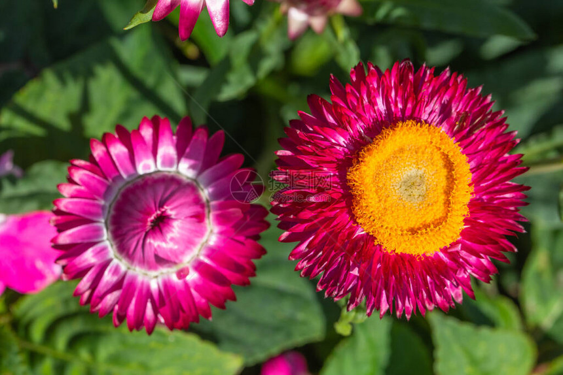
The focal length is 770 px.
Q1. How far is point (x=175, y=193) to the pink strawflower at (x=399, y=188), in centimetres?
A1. Roughly 4.2 cm.

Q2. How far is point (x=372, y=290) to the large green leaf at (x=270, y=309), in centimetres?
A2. Roughly 4.9 cm.

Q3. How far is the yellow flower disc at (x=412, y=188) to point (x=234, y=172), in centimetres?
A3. Roughly 3.4 cm.

